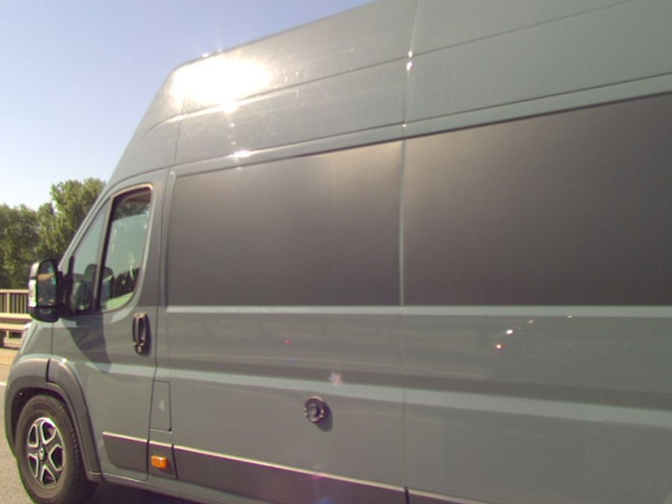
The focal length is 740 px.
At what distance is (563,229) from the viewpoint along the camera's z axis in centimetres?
259

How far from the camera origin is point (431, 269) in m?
2.91

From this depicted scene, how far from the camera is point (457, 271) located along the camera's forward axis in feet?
9.22

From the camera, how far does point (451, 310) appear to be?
2.85 metres

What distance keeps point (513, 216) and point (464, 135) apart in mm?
367

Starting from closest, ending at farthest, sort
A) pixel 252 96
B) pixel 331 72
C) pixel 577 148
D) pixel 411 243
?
pixel 577 148, pixel 411 243, pixel 331 72, pixel 252 96

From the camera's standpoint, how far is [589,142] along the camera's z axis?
8.52ft

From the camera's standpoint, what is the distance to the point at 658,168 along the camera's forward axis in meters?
2.46

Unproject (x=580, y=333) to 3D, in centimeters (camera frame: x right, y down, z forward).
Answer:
(80, 26, 255)

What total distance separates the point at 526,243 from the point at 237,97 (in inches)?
65.3

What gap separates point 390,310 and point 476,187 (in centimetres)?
58

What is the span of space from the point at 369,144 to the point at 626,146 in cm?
102

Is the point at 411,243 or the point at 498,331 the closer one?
the point at 498,331

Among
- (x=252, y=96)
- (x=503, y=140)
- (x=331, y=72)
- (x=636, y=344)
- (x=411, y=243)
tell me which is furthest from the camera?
(x=252, y=96)

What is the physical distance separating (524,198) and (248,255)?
4.51 feet

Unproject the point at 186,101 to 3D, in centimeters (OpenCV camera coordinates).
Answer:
(-81, -79, 394)

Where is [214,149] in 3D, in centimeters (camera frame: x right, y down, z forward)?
(-60, -49, 362)

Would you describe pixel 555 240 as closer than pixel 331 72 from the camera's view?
Yes

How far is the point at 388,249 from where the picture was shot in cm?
301

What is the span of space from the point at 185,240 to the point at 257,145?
1.97 ft

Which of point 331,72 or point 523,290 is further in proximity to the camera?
point 331,72

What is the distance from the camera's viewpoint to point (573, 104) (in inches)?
104

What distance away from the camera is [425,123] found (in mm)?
2968
